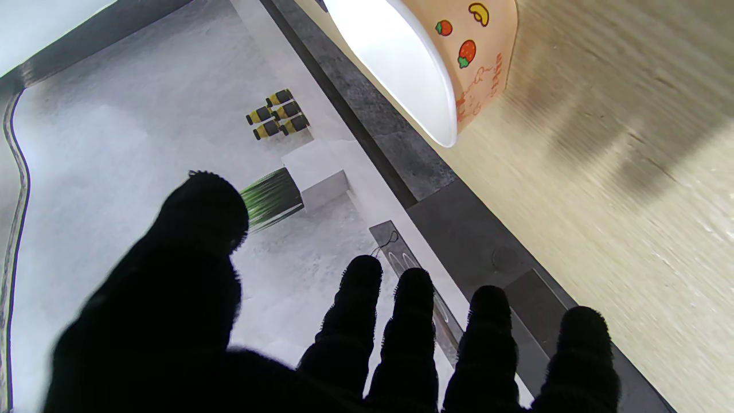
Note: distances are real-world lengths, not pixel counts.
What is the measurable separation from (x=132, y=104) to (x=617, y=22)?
801mm

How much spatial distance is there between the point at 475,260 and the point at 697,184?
0.306 m

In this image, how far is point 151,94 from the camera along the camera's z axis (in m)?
0.645

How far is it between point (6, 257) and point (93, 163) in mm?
206

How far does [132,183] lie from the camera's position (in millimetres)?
557

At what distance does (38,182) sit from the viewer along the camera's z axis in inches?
23.18

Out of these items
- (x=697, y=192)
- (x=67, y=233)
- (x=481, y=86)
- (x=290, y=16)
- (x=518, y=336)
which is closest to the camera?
(x=697, y=192)

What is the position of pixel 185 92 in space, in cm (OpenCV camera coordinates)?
(-38.0, -24.3, 63.5)

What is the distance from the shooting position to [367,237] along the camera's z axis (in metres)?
0.463

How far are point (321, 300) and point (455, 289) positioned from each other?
0.598 ft

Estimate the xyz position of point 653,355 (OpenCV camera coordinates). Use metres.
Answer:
(0.250, 0.129, 0.273)

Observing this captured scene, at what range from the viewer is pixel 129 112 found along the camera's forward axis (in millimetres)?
633

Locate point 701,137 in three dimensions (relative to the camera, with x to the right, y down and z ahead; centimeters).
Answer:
(12.7, -2.8, 11.8)

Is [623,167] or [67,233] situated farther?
[67,233]

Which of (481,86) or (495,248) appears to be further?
(495,248)

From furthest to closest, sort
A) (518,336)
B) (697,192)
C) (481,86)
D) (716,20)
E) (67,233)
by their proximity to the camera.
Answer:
(67,233) > (518,336) > (481,86) > (697,192) > (716,20)

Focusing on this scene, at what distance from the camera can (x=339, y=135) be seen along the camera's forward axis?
54.5 cm

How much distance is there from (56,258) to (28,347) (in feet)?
0.447

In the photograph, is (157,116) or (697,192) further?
(157,116)

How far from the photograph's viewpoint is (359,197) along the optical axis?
491mm

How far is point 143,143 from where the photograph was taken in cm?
59.4

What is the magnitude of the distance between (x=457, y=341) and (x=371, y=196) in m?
0.235

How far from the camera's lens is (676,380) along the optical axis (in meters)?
0.263
